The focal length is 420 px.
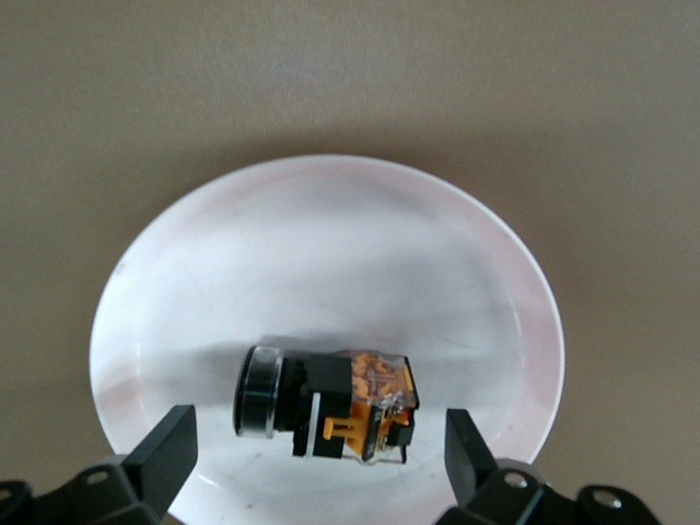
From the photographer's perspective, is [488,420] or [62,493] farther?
[488,420]

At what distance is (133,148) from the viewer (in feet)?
0.506

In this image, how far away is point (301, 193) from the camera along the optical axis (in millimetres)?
153

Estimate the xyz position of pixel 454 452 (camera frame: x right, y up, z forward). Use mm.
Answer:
(33, -60, 135)

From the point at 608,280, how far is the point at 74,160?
0.711ft

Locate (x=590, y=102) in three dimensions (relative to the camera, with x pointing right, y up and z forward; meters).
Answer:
(0.088, 0.060, 0.155)

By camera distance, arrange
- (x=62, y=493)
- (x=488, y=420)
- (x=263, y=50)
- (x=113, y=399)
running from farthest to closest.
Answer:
(x=488, y=420) > (x=113, y=399) > (x=263, y=50) > (x=62, y=493)

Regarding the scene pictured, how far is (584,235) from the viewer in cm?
17.1

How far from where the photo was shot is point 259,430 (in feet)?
0.515

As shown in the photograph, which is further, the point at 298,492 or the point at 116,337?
the point at 298,492

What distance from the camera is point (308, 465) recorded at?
0.200 metres

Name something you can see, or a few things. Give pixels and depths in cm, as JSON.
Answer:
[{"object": "orange switch", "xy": [328, 405], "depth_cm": 15.2}, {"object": "pale pink plate", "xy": [328, 253], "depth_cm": 16.6}]

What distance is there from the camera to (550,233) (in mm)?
170

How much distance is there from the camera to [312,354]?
6.74 inches

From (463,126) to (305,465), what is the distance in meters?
0.165

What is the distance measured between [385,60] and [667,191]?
0.404ft

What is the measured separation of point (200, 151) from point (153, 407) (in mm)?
109

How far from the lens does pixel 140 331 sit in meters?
0.167
